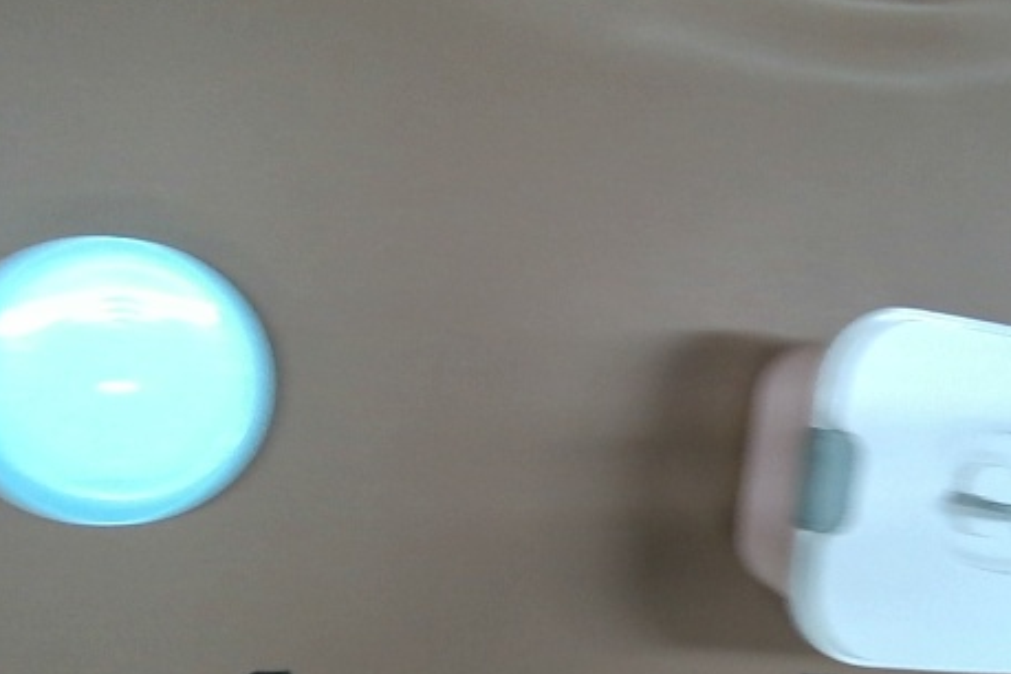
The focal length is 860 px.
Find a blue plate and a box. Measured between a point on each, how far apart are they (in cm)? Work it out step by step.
Blue plate: pixel (104, 382), depth ≈ 55.3 cm
Box: pixel (1001, 492), depth ≈ 58.4 cm
Offset across the image ≈ 60.3 cm
Depth offset = 58.4 - 55.3 = 3.1 cm
Total distance = √(offset across the image² + depth offset²) = √(60.3² + 3.1²) = 60.4 cm
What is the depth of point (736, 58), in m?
0.673
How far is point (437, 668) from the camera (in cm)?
63.0
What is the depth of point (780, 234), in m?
0.692
